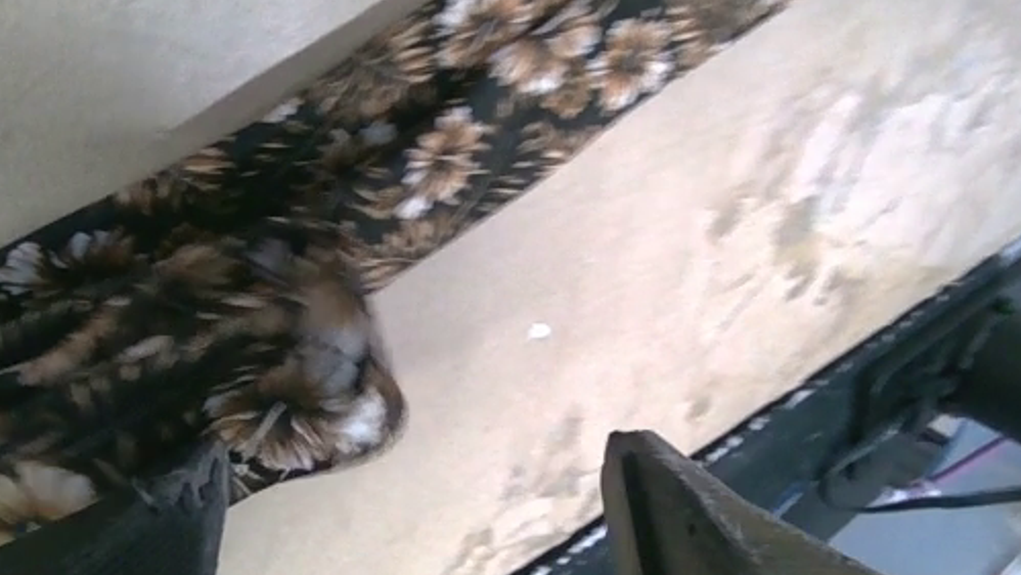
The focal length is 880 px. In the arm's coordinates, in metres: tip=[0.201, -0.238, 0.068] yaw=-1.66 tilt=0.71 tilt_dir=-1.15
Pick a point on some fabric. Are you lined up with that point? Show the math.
Fabric: at (156, 330)
Where the gripper would land if lowered straight down: (395, 418)
Gap right in the picture ≈ -0.033 m
Gap up in the picture ≈ 0.022 m
Picture right, in the arm's axes = (cos(yaw), sin(yaw)) = (cos(-1.66), sin(-1.66)) = (-0.089, -0.996)
Picture up, in the arm's axes = (-sin(yaw), cos(yaw)) = (0.996, -0.089)
Move = gap right × picture right + gap up × picture up = -0.033 × (-0.089, -0.996) + 0.022 × (0.996, -0.089) = (0.025, 0.031) m
New position = tip + move = (0.201, -0.238) + (0.025, 0.031) = (0.226, -0.207) m
Distance to move = √(0.025² + 0.031²) = 0.040 m
Lined up (within 0.02 m)? 0.040 ≥ 0.02, so no
